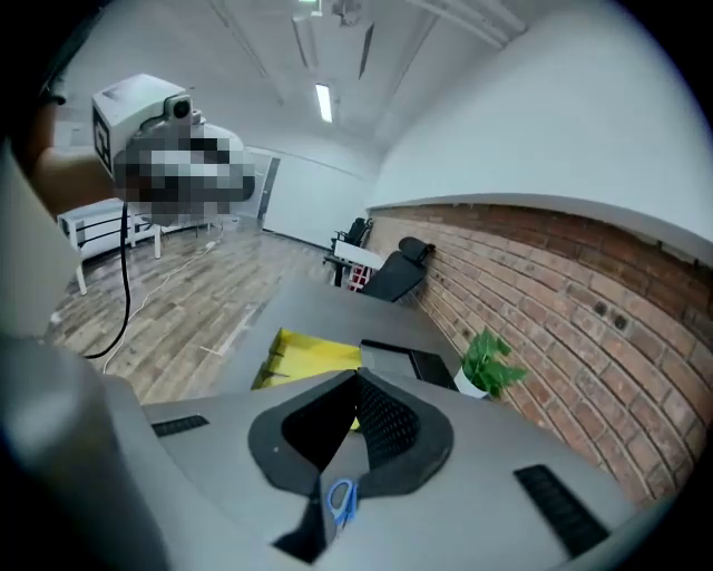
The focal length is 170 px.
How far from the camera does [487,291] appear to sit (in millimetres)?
623

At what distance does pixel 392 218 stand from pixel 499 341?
6.851 feet

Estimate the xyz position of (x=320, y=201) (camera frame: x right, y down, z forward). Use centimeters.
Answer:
(-96.4, -213.6, 381.5)

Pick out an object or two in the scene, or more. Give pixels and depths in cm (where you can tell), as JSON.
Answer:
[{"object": "box", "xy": [310, 358], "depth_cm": 39.3}, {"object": "small potted plant", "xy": [488, 365], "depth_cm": 33.8}, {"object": "office chair", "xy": [400, 270], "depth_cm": 118.0}, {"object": "brick wall", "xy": [578, 291]}, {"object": "scissors", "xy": [341, 501]}]

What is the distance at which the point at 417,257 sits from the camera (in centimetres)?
105.5

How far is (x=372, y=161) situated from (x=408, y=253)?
369.1 cm

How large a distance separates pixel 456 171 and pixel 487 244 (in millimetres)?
490

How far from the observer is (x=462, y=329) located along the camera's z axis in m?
0.697

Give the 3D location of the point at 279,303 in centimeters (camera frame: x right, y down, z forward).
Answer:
(-27.8, 5.3, 55.0)

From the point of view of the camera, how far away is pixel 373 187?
11.778 ft

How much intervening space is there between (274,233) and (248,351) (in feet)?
14.625

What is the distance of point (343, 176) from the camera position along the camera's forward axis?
3.631 metres

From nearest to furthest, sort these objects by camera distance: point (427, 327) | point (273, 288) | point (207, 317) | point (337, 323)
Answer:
point (337, 323)
point (427, 327)
point (207, 317)
point (273, 288)

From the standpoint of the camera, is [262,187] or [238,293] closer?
[238,293]

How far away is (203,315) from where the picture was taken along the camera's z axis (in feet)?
3.746

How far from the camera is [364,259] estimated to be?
1.670 m

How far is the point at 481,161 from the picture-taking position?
0.590m
